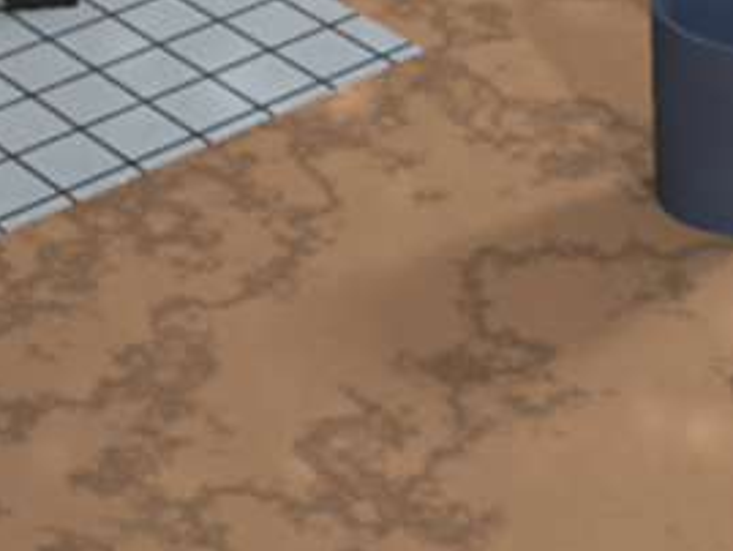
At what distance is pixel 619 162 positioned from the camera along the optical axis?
99.7 cm

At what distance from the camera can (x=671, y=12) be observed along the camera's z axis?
953 millimetres

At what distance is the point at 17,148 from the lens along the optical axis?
3.234ft

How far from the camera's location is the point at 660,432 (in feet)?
2.789
